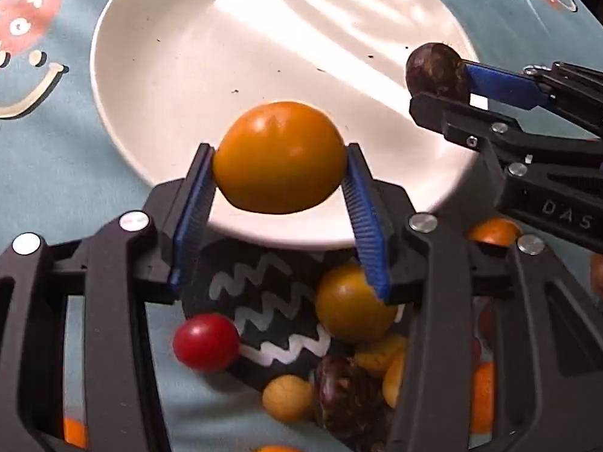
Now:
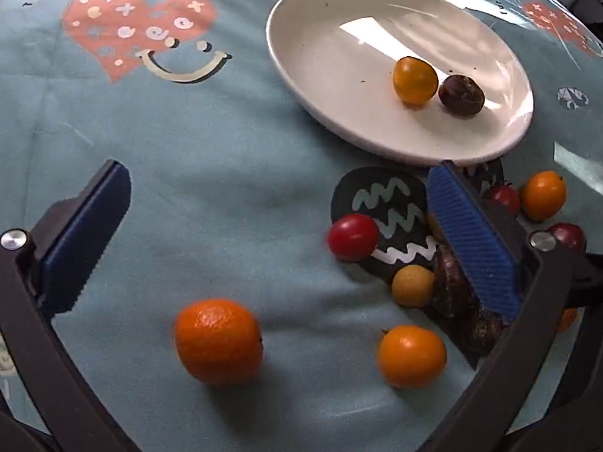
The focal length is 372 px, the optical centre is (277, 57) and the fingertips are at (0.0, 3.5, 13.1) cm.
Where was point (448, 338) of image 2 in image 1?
out of view
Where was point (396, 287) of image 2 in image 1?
[268, 401]
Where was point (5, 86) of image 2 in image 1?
out of view
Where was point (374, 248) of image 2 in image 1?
[240, 350]
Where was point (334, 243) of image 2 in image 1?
[183, 352]
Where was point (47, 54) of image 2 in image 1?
out of view
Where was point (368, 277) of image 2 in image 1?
[235, 383]
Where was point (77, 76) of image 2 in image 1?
out of view
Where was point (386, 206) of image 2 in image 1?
[258, 290]
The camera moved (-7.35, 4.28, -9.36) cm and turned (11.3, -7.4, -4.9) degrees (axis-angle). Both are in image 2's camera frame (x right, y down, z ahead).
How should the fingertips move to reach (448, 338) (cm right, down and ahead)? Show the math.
In image 1: out of view, so can't triangulate
Depth by eye ≈ 15.3 cm
Right of the camera ≈ 10.0 cm
Down from the camera ≈ 16.4 cm
Offset = (right, down, depth) − fingertips = (10.0, 16.4, 15.3) − (0.0, 3.5, 13.1) = (10.0, 12.9, 2.2) cm
Between the fingers? no
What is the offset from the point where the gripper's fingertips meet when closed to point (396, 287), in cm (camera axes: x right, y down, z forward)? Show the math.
In image 1: (268, 401)
Lens distortion: too large to triangulate
Depth by eye ≈ 17.3 cm
Right of the camera ≈ 6.7 cm
Down from the camera ≈ 13.0 cm
Offset = (right, down, depth) − fingertips = (6.7, 13.0, 17.3) − (0.0, 3.5, 13.1) = (6.7, 9.5, 4.2) cm
Between the fingers? no
